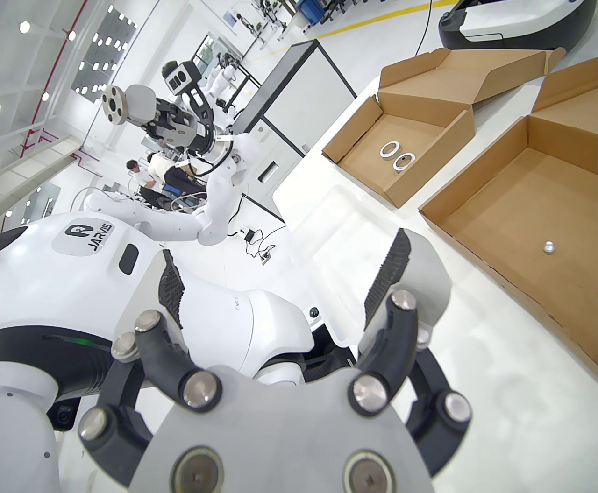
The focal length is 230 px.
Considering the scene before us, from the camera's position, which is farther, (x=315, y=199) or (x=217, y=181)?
(x=315, y=199)

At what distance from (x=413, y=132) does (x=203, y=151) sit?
504mm

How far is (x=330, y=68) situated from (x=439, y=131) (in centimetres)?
65.4

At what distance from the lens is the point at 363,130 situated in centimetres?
67.5

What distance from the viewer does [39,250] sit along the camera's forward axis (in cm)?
27.8

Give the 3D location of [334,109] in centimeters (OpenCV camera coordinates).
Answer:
(21.7, -59.9, 101.2)

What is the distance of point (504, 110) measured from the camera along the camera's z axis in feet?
1.31

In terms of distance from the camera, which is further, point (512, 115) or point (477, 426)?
point (512, 115)

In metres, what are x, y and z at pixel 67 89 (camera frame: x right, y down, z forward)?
(-4.751, -3.291, 4.523)

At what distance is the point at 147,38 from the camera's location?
4312mm

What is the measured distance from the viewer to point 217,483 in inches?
1.73

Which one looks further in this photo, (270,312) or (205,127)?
(270,312)

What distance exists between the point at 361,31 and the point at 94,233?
3.84 metres

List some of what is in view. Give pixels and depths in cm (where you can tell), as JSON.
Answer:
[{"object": "flange", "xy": [115, 104], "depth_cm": 32.6}, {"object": "rings", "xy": [397, 167]}]

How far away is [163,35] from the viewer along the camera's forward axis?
4343 millimetres

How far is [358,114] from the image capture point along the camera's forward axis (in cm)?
65.4

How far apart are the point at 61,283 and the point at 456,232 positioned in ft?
1.92

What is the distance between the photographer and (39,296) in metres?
0.25
